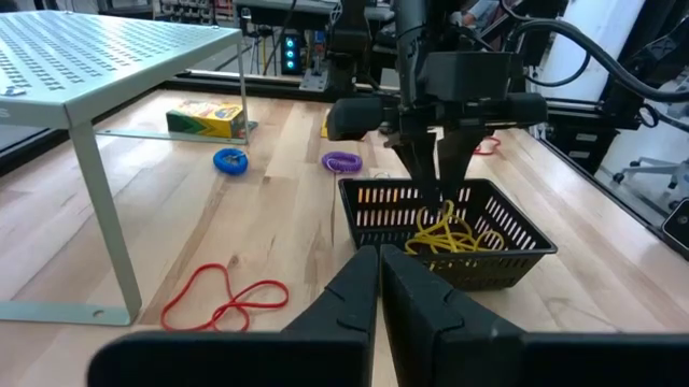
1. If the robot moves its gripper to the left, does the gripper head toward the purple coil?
Yes
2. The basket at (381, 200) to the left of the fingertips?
No
